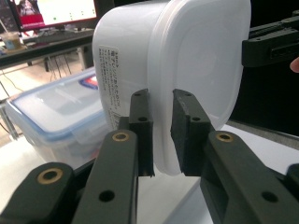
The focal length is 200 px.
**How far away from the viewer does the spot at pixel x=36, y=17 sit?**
1435mm

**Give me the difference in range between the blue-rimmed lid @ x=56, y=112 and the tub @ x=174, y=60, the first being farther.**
74mm

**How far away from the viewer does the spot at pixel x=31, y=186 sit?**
54mm

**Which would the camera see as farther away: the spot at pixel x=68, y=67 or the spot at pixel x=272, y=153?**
the spot at pixel x=68, y=67

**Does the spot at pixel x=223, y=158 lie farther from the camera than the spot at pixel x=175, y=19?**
no

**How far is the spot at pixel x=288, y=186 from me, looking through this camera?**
61mm

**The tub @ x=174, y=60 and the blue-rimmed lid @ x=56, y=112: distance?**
130mm

